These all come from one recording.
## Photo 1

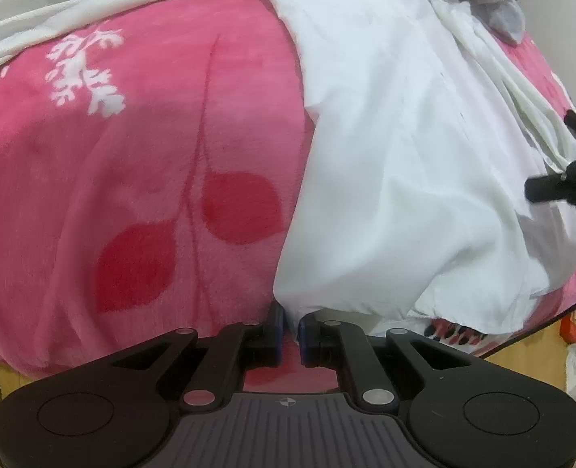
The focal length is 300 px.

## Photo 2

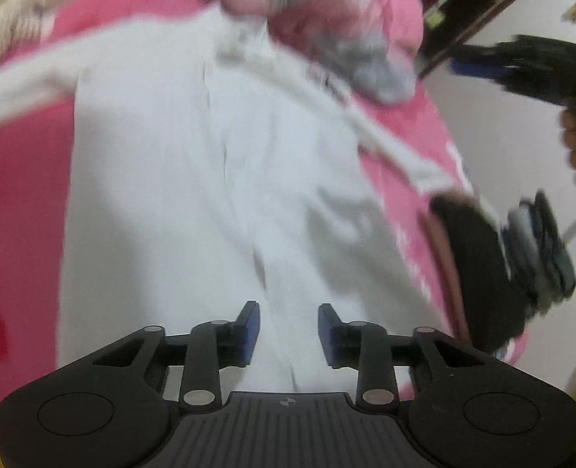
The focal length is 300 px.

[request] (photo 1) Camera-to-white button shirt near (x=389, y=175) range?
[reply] Approx. 7.0in.
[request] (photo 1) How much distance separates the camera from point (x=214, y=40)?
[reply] Approx. 7.9in.
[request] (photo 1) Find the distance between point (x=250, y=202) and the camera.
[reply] Approx. 6.5in.
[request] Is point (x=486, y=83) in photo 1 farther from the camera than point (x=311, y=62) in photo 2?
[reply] No.
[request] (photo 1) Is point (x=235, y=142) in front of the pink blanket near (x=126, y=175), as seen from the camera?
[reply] No.
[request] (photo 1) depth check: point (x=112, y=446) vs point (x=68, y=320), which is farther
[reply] Point (x=68, y=320).
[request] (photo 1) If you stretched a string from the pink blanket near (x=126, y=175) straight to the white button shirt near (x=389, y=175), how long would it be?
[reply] Approx. 6.2in.
